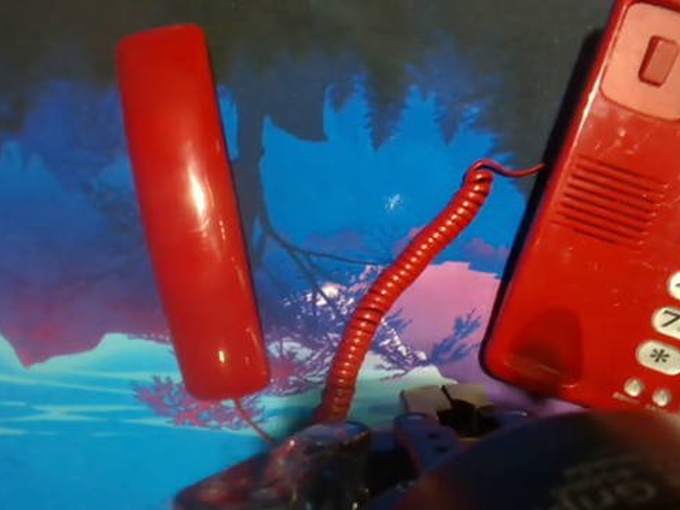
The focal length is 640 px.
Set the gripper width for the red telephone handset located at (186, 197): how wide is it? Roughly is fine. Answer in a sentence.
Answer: Width-wise, the red telephone handset located at (186, 197) comes in at 5 centimeters.
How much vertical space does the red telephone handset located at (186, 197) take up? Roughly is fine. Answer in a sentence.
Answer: In this pose, the height of the red telephone handset located at (186, 197) is 4 centimeters.
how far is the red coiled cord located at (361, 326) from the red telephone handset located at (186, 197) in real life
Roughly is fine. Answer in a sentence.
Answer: Measured in 3D, the distance from the red telephone handset located at (186, 197) to the red coiled cord located at (361, 326) is 11 centimeters.
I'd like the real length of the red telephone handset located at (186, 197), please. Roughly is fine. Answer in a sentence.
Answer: The longest measurement of the red telephone handset located at (186, 197) is around 19 centimeters.
